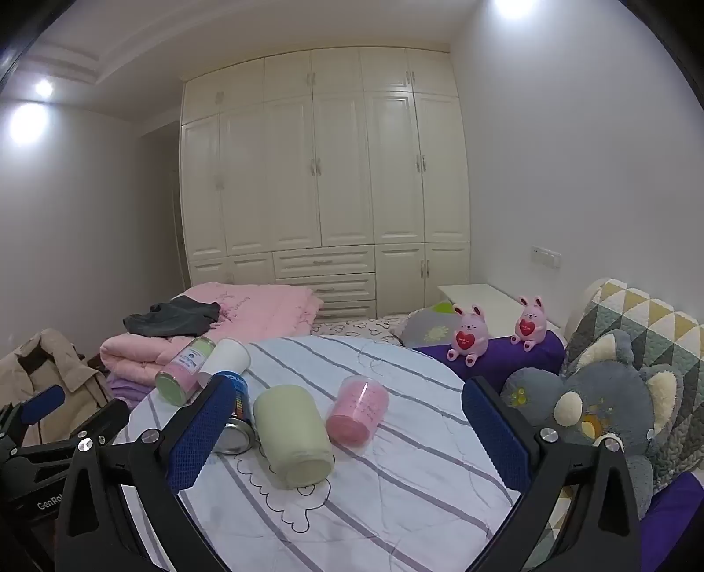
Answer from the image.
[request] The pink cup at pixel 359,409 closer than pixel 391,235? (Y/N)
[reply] Y
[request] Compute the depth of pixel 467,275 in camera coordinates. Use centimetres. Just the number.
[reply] 206.3
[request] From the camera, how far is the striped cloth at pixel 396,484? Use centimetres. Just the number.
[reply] 22.7
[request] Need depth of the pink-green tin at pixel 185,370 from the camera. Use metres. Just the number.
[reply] 0.364
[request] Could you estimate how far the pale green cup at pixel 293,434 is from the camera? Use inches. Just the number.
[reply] 9.4
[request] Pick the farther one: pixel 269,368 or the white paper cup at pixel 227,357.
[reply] pixel 269,368
